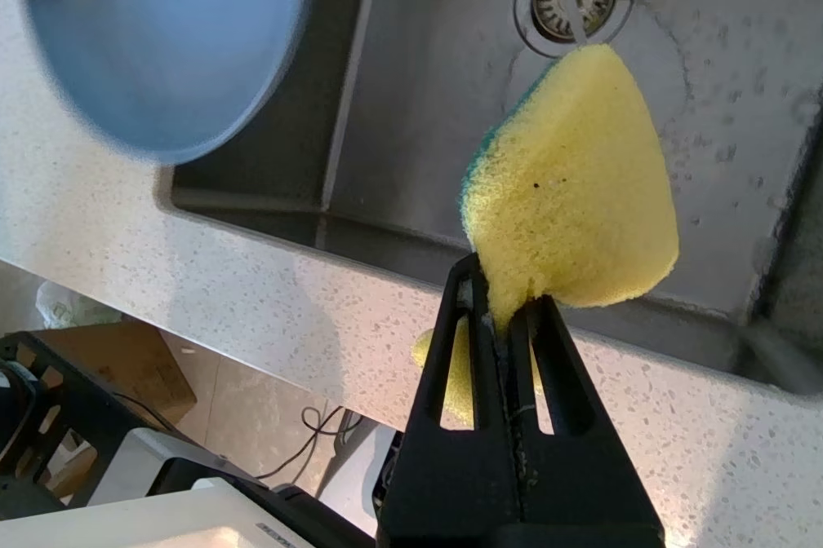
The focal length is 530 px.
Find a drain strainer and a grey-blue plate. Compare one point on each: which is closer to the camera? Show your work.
Drain strainer: pixel (541, 39), depth ~ 52.8 cm
Grey-blue plate: pixel (167, 66), depth ~ 28.9 cm
Comparison: 28.9 < 52.8
Answer: grey-blue plate
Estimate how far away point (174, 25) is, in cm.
28.5
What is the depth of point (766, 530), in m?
0.275
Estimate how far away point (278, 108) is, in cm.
55.8
